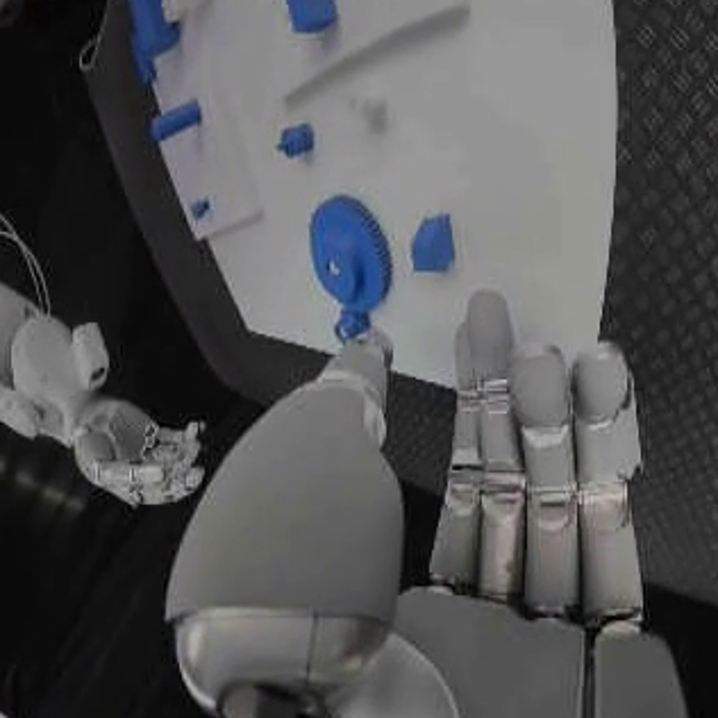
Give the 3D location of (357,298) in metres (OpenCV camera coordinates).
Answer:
(-0.001, -0.030, 0.193)

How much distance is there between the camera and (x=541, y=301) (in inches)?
4.95

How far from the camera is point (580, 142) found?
0.277 ft

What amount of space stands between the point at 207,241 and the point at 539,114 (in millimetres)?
353

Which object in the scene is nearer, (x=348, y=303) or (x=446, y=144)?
(x=446, y=144)

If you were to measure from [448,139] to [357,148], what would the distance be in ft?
0.173

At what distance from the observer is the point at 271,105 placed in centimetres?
17.1

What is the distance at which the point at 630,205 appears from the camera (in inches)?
3.22

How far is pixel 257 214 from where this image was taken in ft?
0.775

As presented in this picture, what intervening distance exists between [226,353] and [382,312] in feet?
1.370

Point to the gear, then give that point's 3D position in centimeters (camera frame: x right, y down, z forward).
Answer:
[348, 255], at (-0.7, -4.7, 17.2)

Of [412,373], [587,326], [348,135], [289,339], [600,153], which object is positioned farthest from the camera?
[289,339]

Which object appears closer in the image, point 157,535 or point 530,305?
point 530,305

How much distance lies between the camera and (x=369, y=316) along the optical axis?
212 mm

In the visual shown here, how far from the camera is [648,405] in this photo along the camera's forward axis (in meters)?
0.105

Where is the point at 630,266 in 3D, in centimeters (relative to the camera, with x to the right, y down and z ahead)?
(10.7, -3.5, 9.1)

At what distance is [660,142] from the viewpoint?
6.4 centimetres

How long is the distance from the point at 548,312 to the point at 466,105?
83 millimetres
